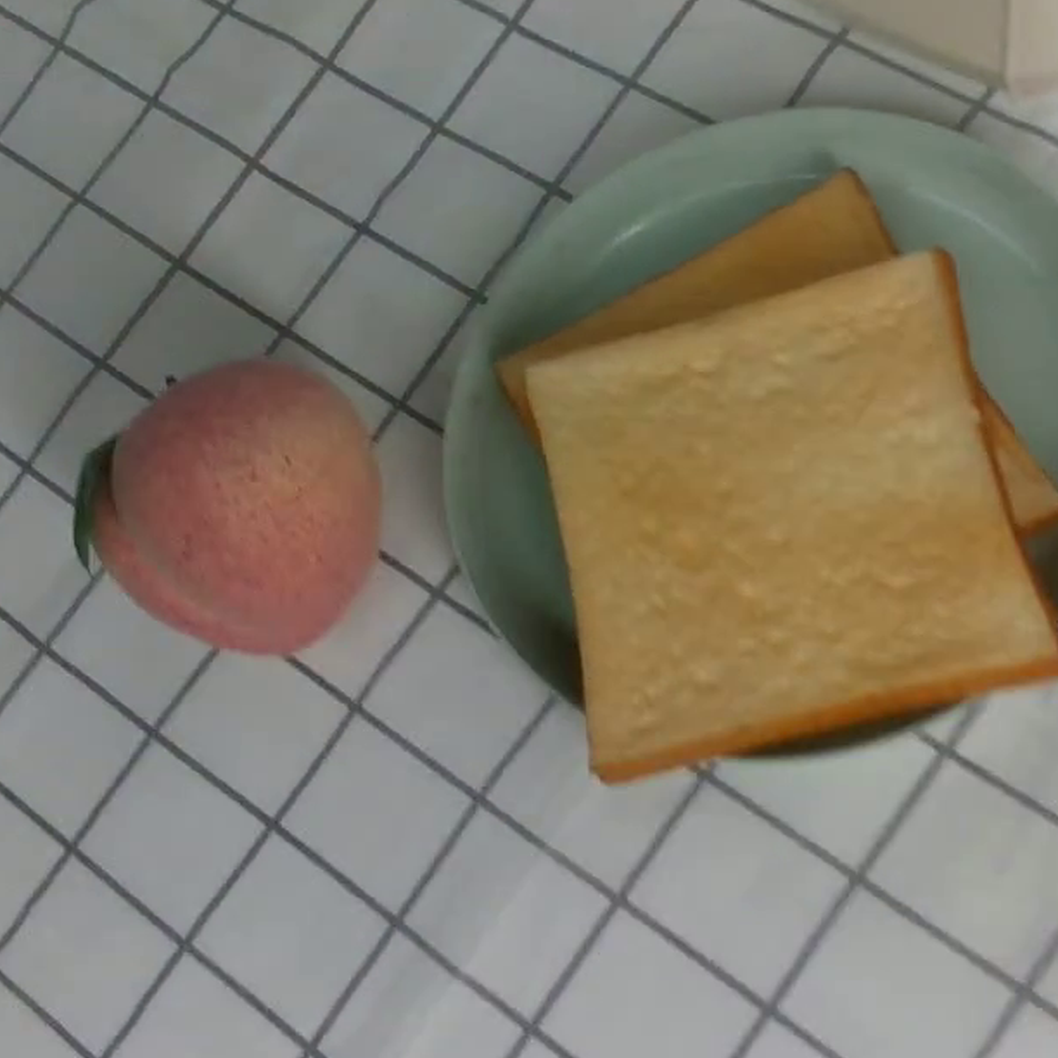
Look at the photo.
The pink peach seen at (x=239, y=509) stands 7.6 cm high.
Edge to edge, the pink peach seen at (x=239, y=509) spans 7.3 cm.
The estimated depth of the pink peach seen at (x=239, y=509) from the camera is 39.7 cm.
